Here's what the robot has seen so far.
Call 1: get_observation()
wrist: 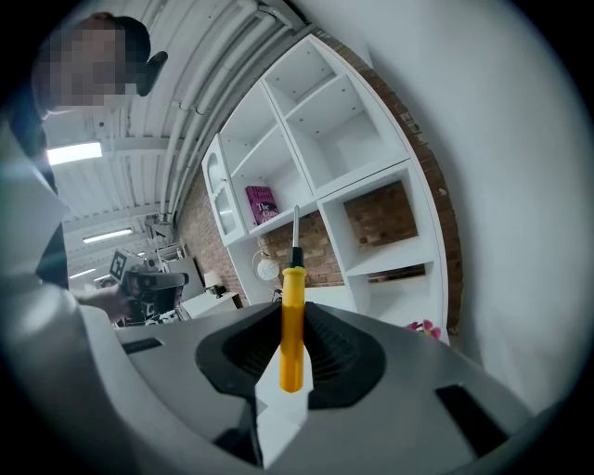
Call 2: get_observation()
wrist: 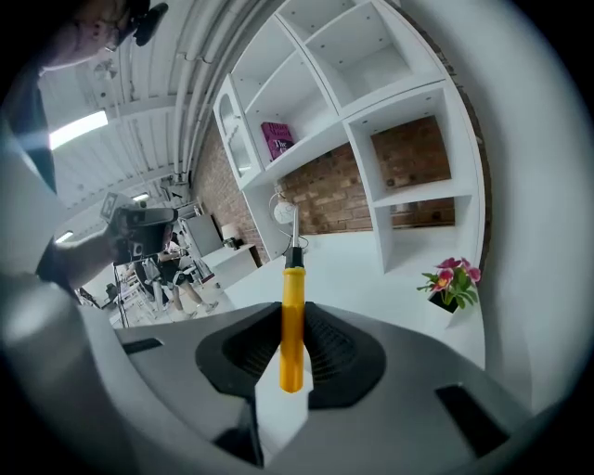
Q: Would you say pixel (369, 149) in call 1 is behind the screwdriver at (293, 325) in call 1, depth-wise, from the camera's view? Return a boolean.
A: true
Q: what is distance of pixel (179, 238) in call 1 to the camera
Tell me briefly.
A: Close to 319.3 cm.
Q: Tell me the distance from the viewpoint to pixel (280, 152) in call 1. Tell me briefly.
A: Around 63.4 cm.
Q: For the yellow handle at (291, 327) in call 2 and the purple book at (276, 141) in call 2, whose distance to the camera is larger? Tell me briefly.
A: The purple book, it's more distant.
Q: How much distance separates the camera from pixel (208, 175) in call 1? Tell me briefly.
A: It's roughly 82.8 cm from the lens.
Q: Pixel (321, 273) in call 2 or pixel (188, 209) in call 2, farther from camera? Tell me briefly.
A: It's pixel (188, 209) in call 2.
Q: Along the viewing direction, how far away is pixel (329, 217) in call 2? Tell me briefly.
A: Maybe 87.6 cm.
